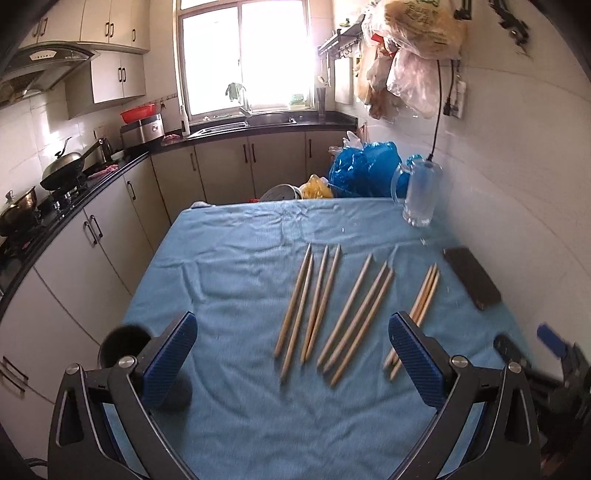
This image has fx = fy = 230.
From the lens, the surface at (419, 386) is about 7.0cm away.
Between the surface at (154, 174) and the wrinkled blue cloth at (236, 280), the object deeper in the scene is the surface at (154, 174).
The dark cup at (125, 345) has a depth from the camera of 18.1cm.
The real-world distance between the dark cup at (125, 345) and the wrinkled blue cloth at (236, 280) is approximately 21.9cm.
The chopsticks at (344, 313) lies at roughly 31.3cm from the camera.
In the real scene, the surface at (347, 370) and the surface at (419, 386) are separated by 20.3cm, point to point.
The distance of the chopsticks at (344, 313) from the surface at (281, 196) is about 70.3cm.
